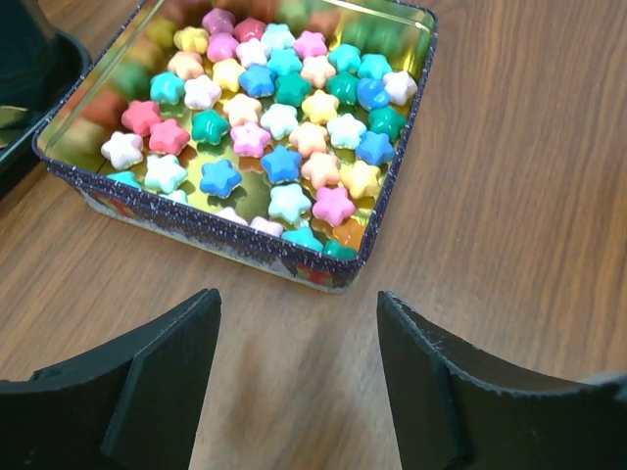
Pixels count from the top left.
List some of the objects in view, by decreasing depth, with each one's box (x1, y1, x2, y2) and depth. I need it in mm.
star-shaped bead: [236, 38, 271, 69], 256 mm
star-shaped bead: [168, 51, 205, 80], 252 mm
star-shaped bead: [213, 59, 245, 92], 250 mm
star-shaped bead: [383, 70, 417, 106], 246 mm
star-shaped bead: [239, 65, 275, 98], 245 mm
star-shaped bead: [184, 74, 221, 111], 241 mm
star-shaped bead: [223, 93, 263, 127], 240 mm
star-shaped bead: [302, 90, 339, 124], 240 mm
star-shaped bead: [261, 104, 298, 140], 238 mm
star-shaped bead: [289, 122, 328, 158], 233 mm
star-shaped bead: [191, 110, 229, 146], 231 mm
star-shaped bead: [356, 131, 395, 166], 227 mm
star-shaped bead: [301, 152, 340, 190], 224 mm
star-shaped bead: [261, 145, 302, 184], 221 mm
star-shaped bead: [101, 131, 143, 170], 220 mm
star-shaped bead: [340, 161, 381, 200], 220 mm
star-shaped bead: [144, 155, 187, 194], 216 mm
star-shaped bead: [268, 183, 312, 225], 216 mm
star-shaped bead: [199, 160, 242, 199], 215 mm
star-shaped bead: [312, 187, 356, 227], 212 mm

